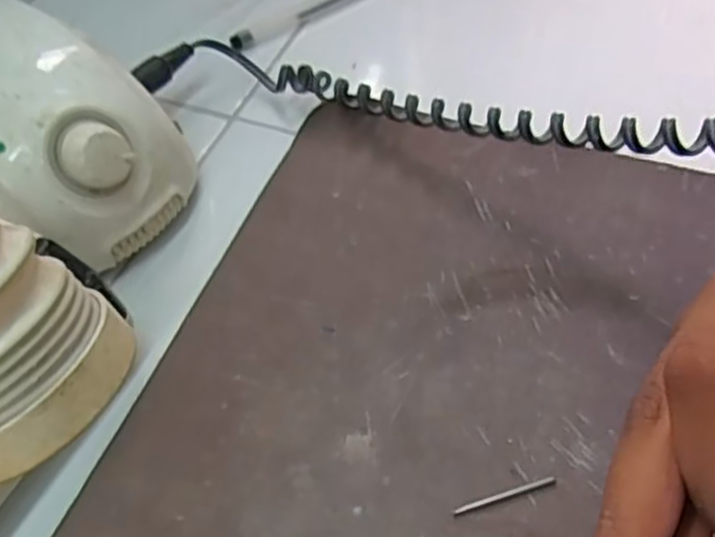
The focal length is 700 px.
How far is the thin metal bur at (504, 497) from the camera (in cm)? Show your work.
Edges: (452, 514), (556, 479)
Physical size ~ 4.4 cm
Apparent size = sqrt((556 - 452)**2 + (514 - 479)**2) = 110 px
Distance from the camera = focal length * physical size / apparent size = 700 * 4.4 / 110 = 28.0 cm
